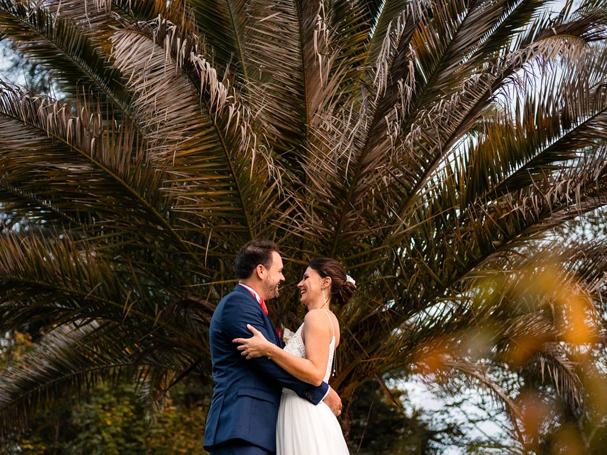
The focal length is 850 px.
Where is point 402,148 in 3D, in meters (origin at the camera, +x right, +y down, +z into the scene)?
(0.69, -0.55, 5.99)

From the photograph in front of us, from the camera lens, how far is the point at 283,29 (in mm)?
6037

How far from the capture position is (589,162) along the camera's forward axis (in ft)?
20.5

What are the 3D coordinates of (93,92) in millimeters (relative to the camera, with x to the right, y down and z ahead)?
(-2092, -1347, 8405)

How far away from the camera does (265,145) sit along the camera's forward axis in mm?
6314

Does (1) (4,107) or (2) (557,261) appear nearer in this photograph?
(1) (4,107)

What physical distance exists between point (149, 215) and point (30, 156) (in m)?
0.98

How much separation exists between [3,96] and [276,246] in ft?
9.79

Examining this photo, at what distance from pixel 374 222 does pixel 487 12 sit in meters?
1.70

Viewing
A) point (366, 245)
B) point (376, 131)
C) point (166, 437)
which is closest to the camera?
point (376, 131)

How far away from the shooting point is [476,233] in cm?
616

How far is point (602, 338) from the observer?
25.3 ft

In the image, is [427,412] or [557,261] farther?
[427,412]

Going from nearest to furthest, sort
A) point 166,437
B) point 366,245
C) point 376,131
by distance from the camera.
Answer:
point 376,131, point 366,245, point 166,437

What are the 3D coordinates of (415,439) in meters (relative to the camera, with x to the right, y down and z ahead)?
(1.99, 3.77, 15.21)

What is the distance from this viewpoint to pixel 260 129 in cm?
638

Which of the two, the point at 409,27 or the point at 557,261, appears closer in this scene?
the point at 409,27

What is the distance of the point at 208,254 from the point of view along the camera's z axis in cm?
661

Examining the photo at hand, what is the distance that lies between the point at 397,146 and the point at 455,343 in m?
1.93

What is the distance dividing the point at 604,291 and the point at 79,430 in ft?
35.8

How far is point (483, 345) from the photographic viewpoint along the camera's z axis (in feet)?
24.0

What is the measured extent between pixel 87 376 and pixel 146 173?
133 inches

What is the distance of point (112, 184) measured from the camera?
616cm
